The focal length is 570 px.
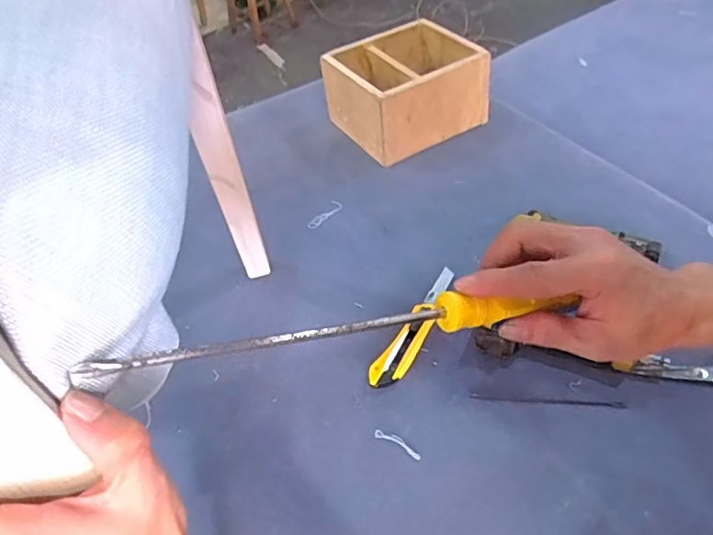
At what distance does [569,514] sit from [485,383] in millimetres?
157

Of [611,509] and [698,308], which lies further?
[611,509]

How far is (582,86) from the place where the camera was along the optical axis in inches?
44.62

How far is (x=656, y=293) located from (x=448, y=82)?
26.23 inches

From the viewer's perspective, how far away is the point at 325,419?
2.107 feet

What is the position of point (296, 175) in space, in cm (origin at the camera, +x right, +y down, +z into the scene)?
(-9.9, -15.2, 93.4)

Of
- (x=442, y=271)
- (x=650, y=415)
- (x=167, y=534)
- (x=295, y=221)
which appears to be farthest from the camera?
(x=295, y=221)

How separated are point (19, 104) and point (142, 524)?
0.20 meters

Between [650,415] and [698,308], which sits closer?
[698,308]

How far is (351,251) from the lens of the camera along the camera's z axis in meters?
0.82

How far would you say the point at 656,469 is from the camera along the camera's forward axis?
56.6 cm

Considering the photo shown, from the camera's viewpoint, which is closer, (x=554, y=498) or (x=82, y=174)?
(x=82, y=174)

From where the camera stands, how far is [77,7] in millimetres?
320

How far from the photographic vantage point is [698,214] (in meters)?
0.82

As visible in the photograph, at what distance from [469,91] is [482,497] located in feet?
2.15

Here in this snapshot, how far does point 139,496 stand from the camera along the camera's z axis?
0.25m

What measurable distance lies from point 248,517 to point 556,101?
2.956ft

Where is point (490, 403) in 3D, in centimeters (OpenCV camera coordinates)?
(15.0, 15.2, 63.6)

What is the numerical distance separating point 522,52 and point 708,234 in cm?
63.8

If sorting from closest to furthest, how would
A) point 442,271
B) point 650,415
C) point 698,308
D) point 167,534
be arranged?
point 167,534 → point 698,308 → point 650,415 → point 442,271

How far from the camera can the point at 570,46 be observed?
125.5 cm

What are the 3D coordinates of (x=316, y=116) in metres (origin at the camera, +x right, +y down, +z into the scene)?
(-0.075, -0.283, 1.065)

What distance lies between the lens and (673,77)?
1.10m
